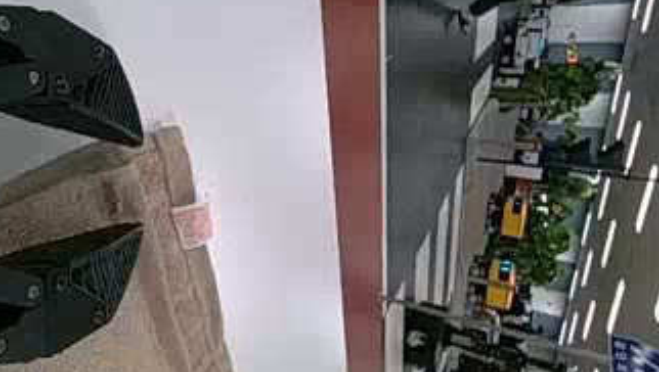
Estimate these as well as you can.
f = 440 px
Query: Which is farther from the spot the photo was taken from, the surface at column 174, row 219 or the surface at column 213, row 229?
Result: the surface at column 213, row 229
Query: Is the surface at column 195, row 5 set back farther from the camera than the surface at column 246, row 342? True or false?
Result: false
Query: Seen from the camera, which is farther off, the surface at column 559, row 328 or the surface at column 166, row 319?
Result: the surface at column 559, row 328
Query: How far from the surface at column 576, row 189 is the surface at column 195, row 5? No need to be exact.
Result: 1251 cm
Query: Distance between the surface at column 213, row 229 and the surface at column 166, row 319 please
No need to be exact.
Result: 6 cm
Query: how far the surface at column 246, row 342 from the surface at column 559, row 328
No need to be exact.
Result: 1269 cm
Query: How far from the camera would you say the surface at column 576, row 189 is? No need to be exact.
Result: 1119 cm
